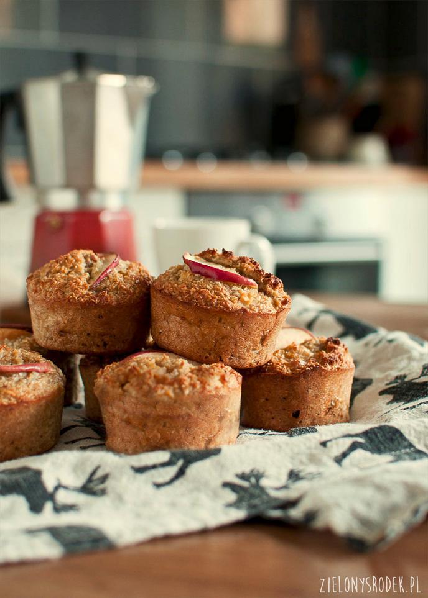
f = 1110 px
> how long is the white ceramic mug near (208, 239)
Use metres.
0.093 metres.
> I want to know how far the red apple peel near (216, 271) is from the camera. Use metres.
0.641 metres.
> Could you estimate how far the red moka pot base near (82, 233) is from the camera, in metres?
0.913 metres.
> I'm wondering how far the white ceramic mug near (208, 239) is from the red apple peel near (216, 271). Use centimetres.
24.8 centimetres.
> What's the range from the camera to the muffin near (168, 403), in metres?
0.578 metres.
